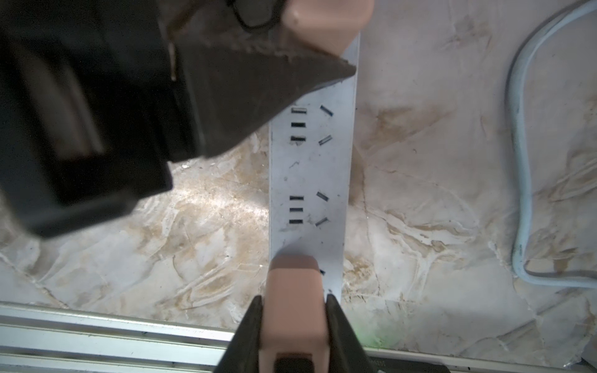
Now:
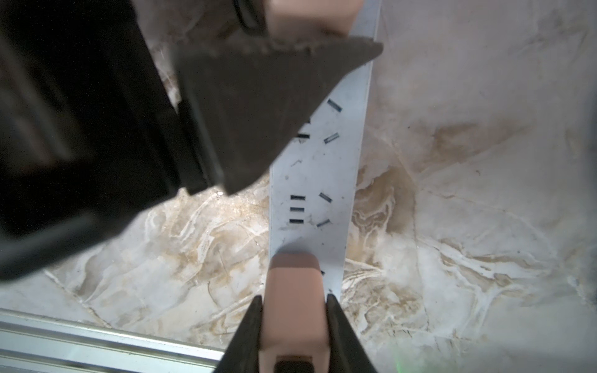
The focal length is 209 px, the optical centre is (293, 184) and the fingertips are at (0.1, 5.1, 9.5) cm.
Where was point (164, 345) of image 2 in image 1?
[127, 324]
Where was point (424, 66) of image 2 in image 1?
[368, 56]
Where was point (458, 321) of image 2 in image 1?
[404, 285]
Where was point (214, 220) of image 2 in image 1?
[179, 193]
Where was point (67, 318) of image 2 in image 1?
[17, 300]
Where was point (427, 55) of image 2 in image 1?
[370, 46]
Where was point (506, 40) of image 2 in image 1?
[432, 38]
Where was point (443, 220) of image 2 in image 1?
[388, 193]
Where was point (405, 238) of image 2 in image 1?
[357, 209]
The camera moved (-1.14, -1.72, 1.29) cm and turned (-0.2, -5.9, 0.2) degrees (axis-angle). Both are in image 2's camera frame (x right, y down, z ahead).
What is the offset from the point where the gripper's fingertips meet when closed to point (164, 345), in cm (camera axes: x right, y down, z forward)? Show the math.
In image 1: (127, 324)
Lens distortion: small
Without the rotation = (127, 324) rotated by (0.2, 5.9, -0.2) degrees = (160, 314)
Disparity in y = 314 - 345 = -31 px
Pixels from centre = 314 - 184 = 130 px
Depth = (focal length * move down - pixels from centre * move ahead) / disparity = (209 * (-1.72) - 130 * 1.29) / (-31) = (-359.48 - 167.7) / (-31) = -527.18 / (-31) = 17.0 cm
Right of the camera: about -10.6 cm
Down from the camera: about 12.2 cm
Offset = (right, down, depth) - fingertips = (-10.6, 12.2, 17.0) - (0.1, 5.1, 9.5) = (-10.7, 7.1, 7.5) cm
Would the fingertips close on that exact spot? no
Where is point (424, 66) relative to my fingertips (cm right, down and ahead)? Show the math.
In image 1: (368, 56)
Lens distortion: small
Without the rotation = (368, 56) rotated by (0.2, 5.9, -0.2) degrees = (393, 49)
Disparity in x = 393 - 424 = -31 px
Pixels from centre = 393 - 293 = 100 px
Depth = (focal length * move right - pixels from centre * move ahead) / disparity = (209 * (-1.14) - 100 * 1.29) / (-31) = (-238.26 - 129) / (-31) = -367.26 / (-31) = 11.8 cm
Right of the camera: about 7.4 cm
Down from the camera: about -6.2 cm
Offset = (right, down, depth) - fingertips = (7.4, -6.2, 11.8) - (0.1, 5.1, 9.5) = (7.3, -11.3, 2.3) cm
Would the fingertips close on that exact spot? no
